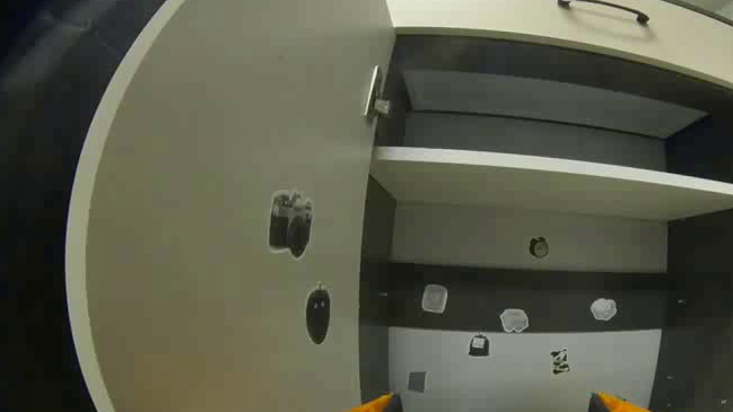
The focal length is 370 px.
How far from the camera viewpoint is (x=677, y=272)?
0.429 m

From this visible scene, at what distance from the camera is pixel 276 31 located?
6.07 inches

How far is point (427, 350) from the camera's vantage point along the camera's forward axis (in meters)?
0.546

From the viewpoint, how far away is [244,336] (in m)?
0.144

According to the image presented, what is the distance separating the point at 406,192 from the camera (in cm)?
51.2

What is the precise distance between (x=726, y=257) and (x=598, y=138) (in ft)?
1.066

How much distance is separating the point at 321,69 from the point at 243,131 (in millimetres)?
88

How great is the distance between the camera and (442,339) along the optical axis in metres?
0.544

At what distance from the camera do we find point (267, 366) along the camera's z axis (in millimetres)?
157

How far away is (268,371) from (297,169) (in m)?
0.118

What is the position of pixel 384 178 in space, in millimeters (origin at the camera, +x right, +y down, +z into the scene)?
(21, -37, 438)

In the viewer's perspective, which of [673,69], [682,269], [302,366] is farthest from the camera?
[682,269]

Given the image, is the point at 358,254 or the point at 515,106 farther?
the point at 515,106

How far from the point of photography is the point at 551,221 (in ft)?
1.755

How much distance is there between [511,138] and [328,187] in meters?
0.439

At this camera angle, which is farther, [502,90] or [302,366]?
[502,90]

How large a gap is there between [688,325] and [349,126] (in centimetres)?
58.7

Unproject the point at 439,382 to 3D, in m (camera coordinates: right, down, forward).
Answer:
(0.104, 0.333, 0.530)

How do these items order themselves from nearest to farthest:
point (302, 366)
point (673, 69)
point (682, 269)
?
1. point (302, 366)
2. point (673, 69)
3. point (682, 269)

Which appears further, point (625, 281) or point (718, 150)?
point (625, 281)

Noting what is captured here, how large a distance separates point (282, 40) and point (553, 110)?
483 millimetres

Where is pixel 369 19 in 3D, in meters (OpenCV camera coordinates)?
(-0.012, -0.178, 0.274)

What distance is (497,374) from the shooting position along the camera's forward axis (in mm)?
507
